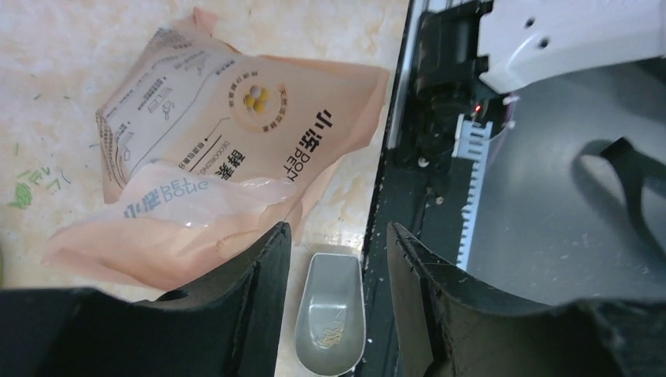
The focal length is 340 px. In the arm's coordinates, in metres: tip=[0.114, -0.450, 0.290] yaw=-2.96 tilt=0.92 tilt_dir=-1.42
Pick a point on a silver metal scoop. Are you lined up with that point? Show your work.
Silver metal scoop: at (329, 337)
Where the gripper would land, going straight down: (329, 216)
Gap right in the picture ~ 0.001 m
Gap up in the picture ~ -0.152 m
Picture right, in the arm's axes = (cos(yaw), sin(yaw)) = (cos(-2.96), sin(-2.96)) = (-0.984, -0.181)
Picture up, in the arm's axes = (-sin(yaw), cos(yaw)) = (0.181, -0.984)
Move = gap right * picture right + gap up * picture up = 0.001 * (-0.984, -0.181) + (-0.152) * (0.181, -0.984) = (-0.028, 0.149) m
Goal = tip + move = (0.114, -0.450) + (-0.028, 0.149) = (0.086, -0.301) m
Length of the move = sqrt((-0.028)**2 + 0.149**2) = 0.152 m
Lined up (within 0.02 m)? 0.152 >= 0.02, so no
